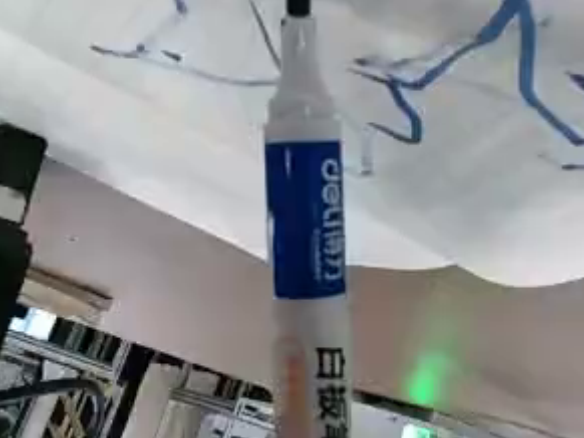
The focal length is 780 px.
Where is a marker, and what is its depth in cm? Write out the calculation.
Pixel: (302, 133)
Edge pixels: (277, 328), (347, 326)
Apparent size = sqrt((347 - 277)**2 + (328 - 326)**2) = 70 px
Real size ~ 1.3 cm
Distance = focal length * real size / apparent size = 780 * 1.3 / 70 = 14.5 cm
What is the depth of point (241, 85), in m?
0.18
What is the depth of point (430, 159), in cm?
18.9
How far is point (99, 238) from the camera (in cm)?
50.0
